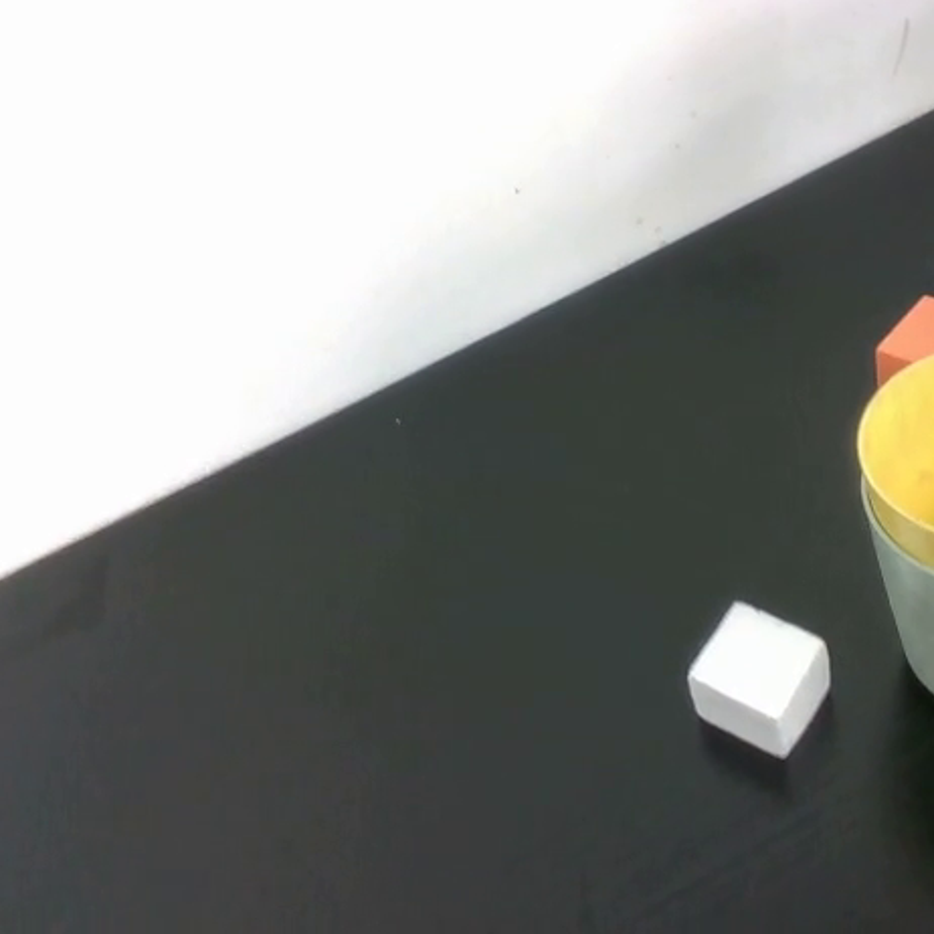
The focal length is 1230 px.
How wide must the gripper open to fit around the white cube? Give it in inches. 1.7
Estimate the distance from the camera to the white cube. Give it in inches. 16.1
